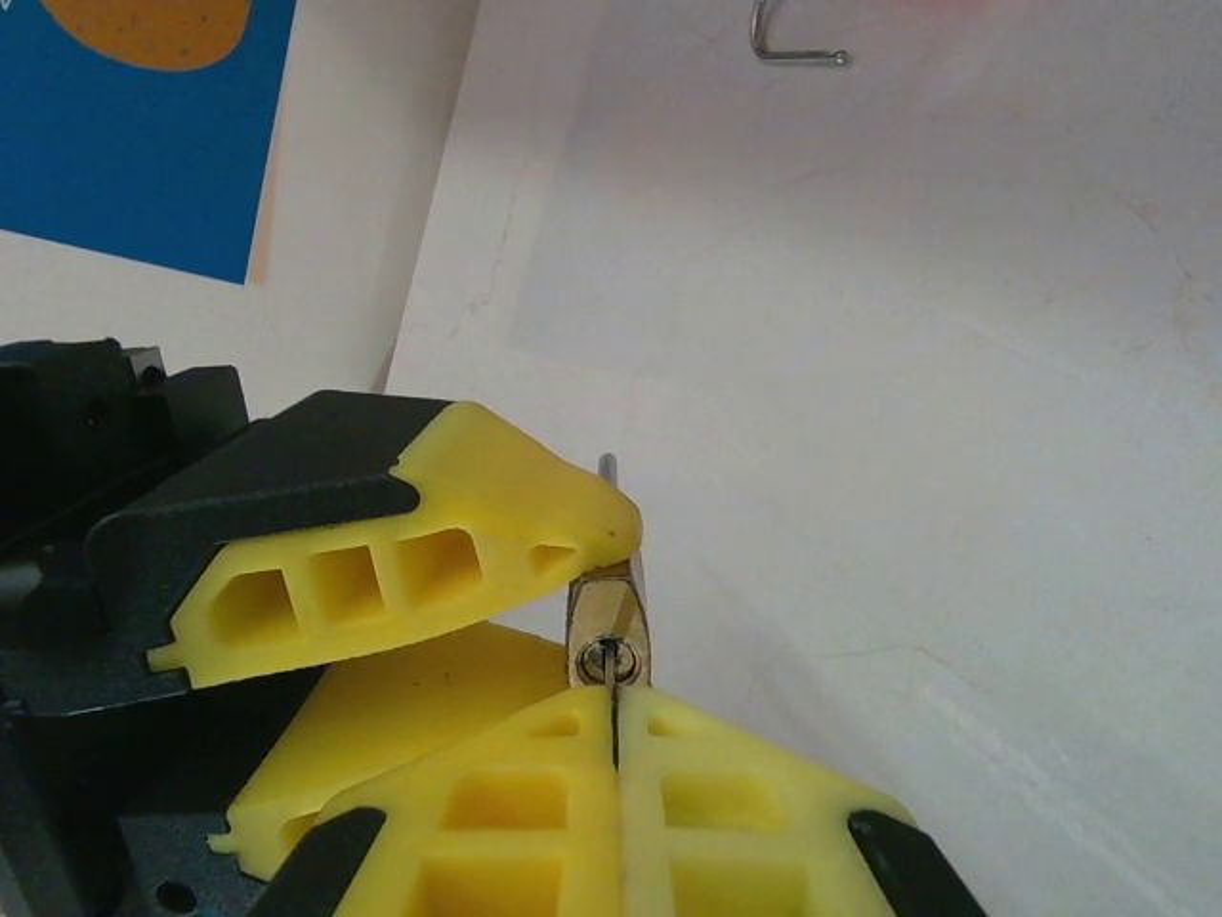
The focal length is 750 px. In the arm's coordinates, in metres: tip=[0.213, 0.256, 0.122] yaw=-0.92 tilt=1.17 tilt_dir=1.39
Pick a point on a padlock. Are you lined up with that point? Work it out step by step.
Padlock: pixel (613, 625)
Where the gripper would land if lowered vertically: (1083, 710)
Offset right in the image ≈ -0.010 m
Offset up in the image ≈ 0.013 m
Image right, in the arm's axes = (cos(yaw), sin(yaw)) = (cos(-0.92), sin(-0.92)) = (0.606, -0.796)
Image up, in the arm's axes = (-sin(yaw), cos(yaw)) = (0.796, 0.606)
Move = offset right * image right + offset up * image up = -0.010 * (0.606, -0.796) + 0.013 * (0.796, 0.606) = (0.004, 0.016) m
Goal = tip + move = (0.213, 0.256) + (0.004, 0.016) = (0.217, 0.272) m
Distance to move = sqrt(0.004^2 + 0.016^2) = 0.016 m
Lined up (within 0.02 m)? 0.016 < 0.02, so yes
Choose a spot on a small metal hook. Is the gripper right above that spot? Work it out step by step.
Small metal hook: pixel (795, 56)
Where the gripper would land if lowered vertically: (1083, 710)
Offset right in the image ≈ -0.057 m
Offset up in the image ≈ 0.208 m
Image right, in the arm's axes = (cos(yaw), sin(yaw)) = (cos(-0.92), sin(-0.92)) = (0.606, -0.796)
Image up, in the arm's axes = (-sin(yaw), cos(yaw)) = (0.796, 0.606)
Move = offset right * image right + offset up * image up = -0.057 * (0.606, -0.796) + 0.208 * (0.796, 0.606) = (0.131, 0.171) m
Goal = tip + move = (0.213, 0.256) + (0.131, 0.171) = (0.344, 0.427) m
Distance to move = sqrt(0.131^2 + 0.171^2) = 0.215 m
Lined up (within 0.02 m)? 0.215 >= 0.02, so no
